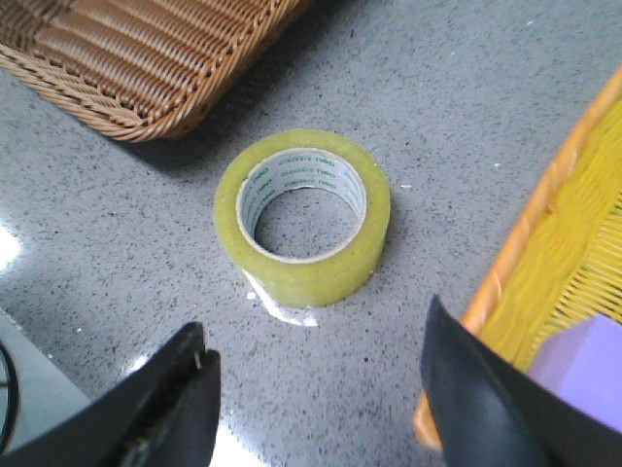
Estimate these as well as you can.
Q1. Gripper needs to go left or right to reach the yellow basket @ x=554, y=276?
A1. right

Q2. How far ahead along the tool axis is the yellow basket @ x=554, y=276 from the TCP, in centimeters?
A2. 16.4 cm

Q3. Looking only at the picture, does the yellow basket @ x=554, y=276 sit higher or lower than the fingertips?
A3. higher

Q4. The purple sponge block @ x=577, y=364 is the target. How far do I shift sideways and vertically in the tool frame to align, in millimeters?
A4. 121 mm right / 68 mm down

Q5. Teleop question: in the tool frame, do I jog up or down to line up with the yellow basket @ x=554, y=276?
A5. down

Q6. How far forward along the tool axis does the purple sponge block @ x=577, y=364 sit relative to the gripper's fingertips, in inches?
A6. 3.5 in

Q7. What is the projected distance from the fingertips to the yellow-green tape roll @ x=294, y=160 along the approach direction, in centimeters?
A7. 22.1 cm

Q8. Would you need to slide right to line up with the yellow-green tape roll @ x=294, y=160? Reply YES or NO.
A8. NO

